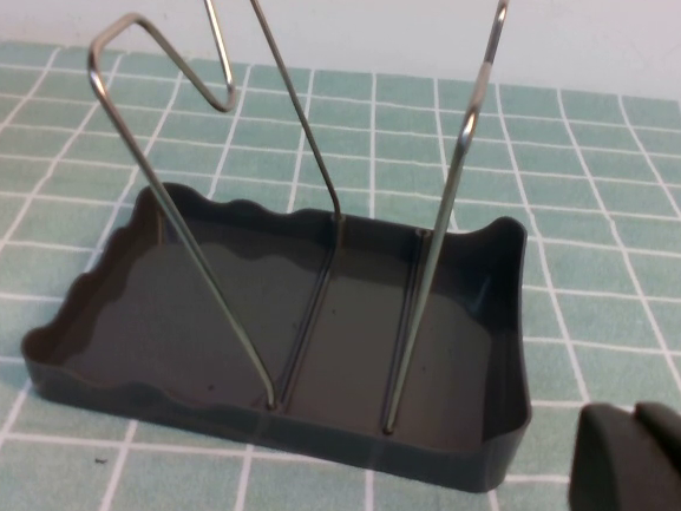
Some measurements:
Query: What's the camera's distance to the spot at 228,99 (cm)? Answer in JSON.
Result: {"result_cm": 52.8}
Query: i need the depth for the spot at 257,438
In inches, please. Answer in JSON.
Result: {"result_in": 11.8}
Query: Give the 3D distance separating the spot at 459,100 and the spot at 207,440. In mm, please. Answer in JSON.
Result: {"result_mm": 369}
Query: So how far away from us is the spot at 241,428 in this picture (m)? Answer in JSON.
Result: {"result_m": 0.298}
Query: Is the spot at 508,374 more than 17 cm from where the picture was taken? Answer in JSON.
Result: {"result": true}
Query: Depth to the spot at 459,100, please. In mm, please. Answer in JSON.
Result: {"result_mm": 570}
